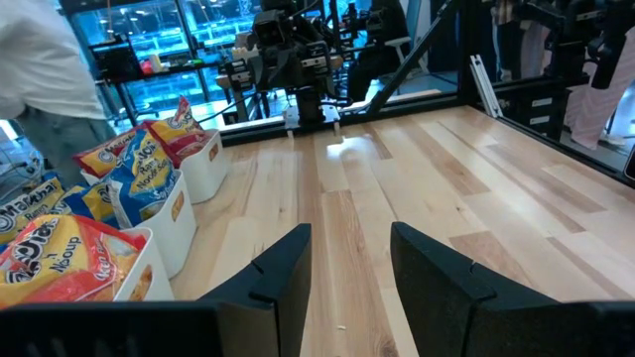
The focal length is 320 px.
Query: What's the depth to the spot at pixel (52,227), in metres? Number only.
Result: 0.256
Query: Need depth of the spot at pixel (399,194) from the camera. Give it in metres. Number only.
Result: 0.448
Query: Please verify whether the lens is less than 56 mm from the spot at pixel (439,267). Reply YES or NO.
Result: NO
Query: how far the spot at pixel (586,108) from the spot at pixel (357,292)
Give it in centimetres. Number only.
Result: 258.4
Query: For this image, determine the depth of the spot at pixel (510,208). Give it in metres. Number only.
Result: 0.380
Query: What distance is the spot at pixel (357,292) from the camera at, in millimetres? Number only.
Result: 302
